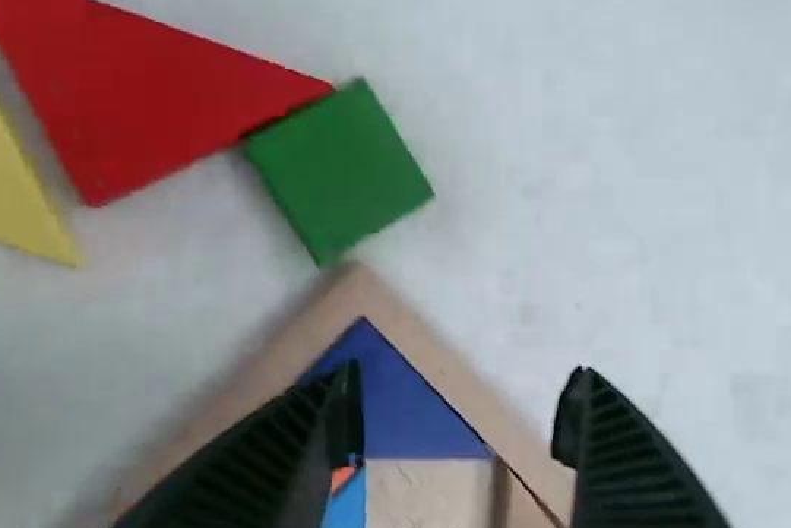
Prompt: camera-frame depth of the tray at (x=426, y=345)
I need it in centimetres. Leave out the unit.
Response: 17.1

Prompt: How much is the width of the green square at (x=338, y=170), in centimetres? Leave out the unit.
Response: 3.6

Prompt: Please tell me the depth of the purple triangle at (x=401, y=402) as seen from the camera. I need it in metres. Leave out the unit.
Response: 0.170

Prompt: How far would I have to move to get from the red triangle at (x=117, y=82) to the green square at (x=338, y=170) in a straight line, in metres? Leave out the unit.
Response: 0.058

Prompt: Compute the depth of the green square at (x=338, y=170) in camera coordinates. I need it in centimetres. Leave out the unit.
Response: 16.6

